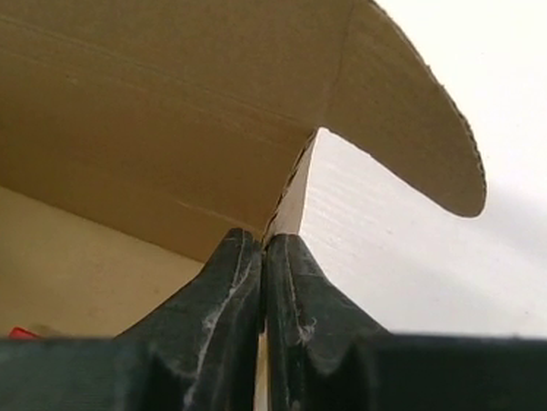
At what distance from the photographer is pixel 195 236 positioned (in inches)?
9.29

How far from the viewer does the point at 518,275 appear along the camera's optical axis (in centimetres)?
27.0

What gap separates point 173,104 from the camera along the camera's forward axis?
154 mm

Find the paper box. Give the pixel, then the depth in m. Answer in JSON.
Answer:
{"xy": [100, 51], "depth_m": 0.145}

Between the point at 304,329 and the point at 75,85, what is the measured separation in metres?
0.12

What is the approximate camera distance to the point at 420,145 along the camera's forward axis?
132 mm

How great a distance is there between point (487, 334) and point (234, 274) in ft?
0.62

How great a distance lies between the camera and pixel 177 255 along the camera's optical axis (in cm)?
26.2

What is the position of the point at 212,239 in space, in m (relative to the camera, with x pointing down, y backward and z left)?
(0.013, -0.231, 0.024)

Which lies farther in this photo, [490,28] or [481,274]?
[490,28]

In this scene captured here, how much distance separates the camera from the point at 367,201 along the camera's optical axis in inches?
10.99

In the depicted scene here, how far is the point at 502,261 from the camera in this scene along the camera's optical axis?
0.27 m

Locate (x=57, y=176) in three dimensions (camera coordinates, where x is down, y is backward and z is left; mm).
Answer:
(-12, -232, 88)

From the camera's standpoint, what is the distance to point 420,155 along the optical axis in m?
0.14

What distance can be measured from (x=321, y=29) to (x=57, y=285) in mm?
193

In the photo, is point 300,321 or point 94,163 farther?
point 94,163

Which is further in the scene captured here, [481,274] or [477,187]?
[481,274]

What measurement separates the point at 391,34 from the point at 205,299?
6.0 centimetres
